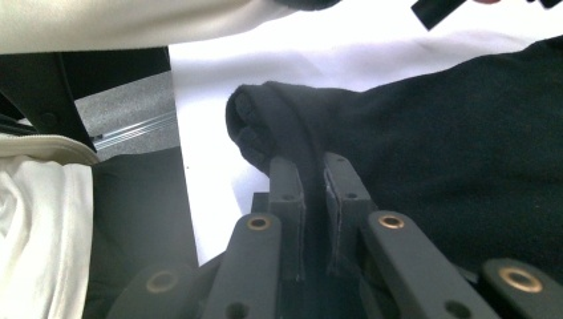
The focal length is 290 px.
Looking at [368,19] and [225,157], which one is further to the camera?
[368,19]

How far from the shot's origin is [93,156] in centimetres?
41.6

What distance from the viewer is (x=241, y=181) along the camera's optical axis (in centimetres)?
16.6

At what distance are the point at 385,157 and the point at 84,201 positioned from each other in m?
0.321

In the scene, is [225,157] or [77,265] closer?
[225,157]

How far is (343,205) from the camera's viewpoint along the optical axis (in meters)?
0.079

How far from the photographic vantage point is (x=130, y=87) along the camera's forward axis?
1608 millimetres

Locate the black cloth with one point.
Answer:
[450,133]

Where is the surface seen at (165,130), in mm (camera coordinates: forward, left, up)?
(1320, 530, 129)

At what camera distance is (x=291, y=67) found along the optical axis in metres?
0.243

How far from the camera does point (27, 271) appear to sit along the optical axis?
251 mm

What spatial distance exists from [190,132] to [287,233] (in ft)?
0.463

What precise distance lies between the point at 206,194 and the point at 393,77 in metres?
0.161

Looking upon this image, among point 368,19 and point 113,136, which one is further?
point 113,136

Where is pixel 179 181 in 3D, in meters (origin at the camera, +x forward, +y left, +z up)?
(0.360, 0.126, -0.028)

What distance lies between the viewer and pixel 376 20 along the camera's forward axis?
28.1cm

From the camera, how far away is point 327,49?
25.5 centimetres

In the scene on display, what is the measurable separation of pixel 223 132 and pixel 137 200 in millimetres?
207
